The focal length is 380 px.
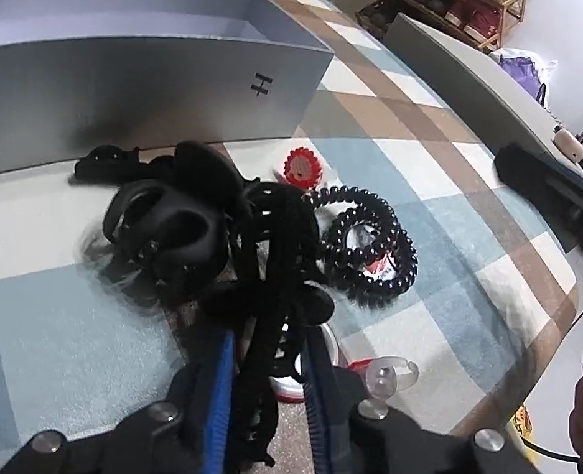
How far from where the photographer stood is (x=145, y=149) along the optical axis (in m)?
0.181

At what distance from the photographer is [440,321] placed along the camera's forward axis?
192mm

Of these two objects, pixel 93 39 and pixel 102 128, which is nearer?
pixel 93 39

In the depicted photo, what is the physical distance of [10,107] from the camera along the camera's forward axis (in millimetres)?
116

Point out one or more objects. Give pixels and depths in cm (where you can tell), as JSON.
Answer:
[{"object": "grey open box", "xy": [149, 95], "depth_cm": 15.6}, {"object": "long black hair clip", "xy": [267, 356], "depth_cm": 11.2}, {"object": "black bead bracelet", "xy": [369, 250]}]

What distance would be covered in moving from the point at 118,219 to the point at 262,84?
107 mm

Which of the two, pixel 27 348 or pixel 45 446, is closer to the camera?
pixel 45 446

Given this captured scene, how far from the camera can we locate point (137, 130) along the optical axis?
0.168m

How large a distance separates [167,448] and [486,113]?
509mm

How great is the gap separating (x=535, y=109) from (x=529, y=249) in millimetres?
414

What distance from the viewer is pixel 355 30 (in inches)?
19.30

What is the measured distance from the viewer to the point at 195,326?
0.447 ft

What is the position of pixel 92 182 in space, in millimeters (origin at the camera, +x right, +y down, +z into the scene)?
(-90, -25, 156)

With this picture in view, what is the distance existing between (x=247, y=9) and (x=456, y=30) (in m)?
1.376

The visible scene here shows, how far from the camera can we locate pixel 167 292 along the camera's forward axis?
0.139 m

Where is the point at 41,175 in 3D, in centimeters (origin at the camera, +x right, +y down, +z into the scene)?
(-11.3, -2.9, 14.6)

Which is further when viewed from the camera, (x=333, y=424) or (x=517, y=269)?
(x=517, y=269)

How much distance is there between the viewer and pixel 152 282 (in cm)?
14.0
